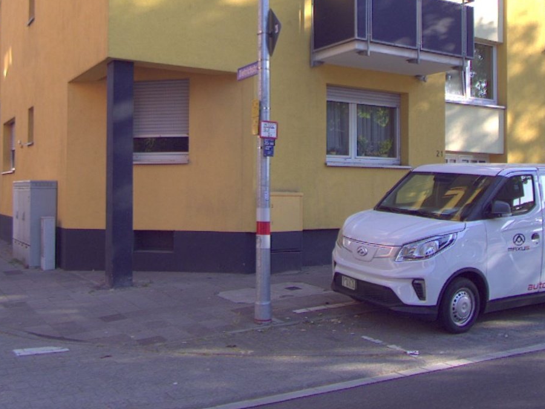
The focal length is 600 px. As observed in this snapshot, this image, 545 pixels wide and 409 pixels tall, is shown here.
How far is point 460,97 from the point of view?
13.4 m

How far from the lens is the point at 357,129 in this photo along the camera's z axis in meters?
12.2

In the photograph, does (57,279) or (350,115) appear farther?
(350,115)

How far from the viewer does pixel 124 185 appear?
8937mm

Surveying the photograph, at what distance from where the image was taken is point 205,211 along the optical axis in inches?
405

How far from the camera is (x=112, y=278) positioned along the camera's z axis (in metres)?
8.99

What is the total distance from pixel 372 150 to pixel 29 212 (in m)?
6.91

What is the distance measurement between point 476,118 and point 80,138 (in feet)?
28.1

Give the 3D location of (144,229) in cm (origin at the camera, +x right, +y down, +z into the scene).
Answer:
(-235, 44, 1077)

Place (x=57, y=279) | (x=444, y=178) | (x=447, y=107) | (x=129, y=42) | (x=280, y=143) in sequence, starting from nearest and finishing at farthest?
(x=444, y=178), (x=129, y=42), (x=57, y=279), (x=280, y=143), (x=447, y=107)

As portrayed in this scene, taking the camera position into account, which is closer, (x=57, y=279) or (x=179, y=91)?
(x=57, y=279)

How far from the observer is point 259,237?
7054mm

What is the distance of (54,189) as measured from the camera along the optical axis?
11.3m

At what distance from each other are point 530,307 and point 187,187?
5.59 metres

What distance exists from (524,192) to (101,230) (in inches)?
274

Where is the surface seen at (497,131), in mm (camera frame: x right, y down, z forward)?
(5123, -1615, 13881)

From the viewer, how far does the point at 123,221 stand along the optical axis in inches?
357

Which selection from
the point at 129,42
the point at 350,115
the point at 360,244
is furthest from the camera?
the point at 350,115

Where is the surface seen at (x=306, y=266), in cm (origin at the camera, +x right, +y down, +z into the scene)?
(58, 105, 1068)

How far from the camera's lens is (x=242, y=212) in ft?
33.3

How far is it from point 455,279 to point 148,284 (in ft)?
15.0

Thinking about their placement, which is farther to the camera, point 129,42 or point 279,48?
point 279,48

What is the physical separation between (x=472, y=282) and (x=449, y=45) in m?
5.43
